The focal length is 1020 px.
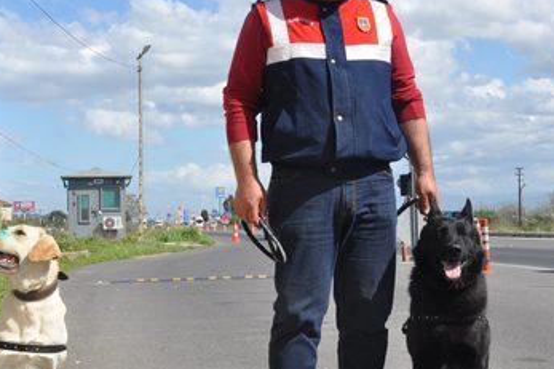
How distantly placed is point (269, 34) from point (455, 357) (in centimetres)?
163

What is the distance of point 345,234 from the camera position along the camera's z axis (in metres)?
4.60

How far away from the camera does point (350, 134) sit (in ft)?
14.7

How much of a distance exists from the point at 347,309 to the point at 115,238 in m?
46.9

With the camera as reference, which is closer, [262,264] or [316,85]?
[316,85]

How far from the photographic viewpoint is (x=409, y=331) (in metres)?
4.63

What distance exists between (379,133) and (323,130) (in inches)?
10.5

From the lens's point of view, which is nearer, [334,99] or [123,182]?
[334,99]

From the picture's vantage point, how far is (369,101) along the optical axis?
454 centimetres

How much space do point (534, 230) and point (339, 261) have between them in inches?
2150

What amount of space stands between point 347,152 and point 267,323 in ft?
19.9

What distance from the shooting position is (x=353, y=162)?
4.53 meters

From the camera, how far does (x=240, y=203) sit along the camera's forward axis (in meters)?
4.59

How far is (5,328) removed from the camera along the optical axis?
431 cm

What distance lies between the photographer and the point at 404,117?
482cm

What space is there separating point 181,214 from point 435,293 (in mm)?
75109

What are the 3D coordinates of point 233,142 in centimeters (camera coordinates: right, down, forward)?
(-19, -19, 460)

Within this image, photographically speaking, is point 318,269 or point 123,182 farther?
point 123,182

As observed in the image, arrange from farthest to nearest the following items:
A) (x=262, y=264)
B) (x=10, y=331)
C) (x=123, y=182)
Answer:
(x=123, y=182)
(x=262, y=264)
(x=10, y=331)

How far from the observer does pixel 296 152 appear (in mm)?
4485

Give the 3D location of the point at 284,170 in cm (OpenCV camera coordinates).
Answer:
(4, -6, 459)

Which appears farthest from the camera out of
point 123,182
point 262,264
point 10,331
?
point 123,182

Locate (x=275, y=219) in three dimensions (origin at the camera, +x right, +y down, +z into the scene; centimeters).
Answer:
(-1, 16, 462)
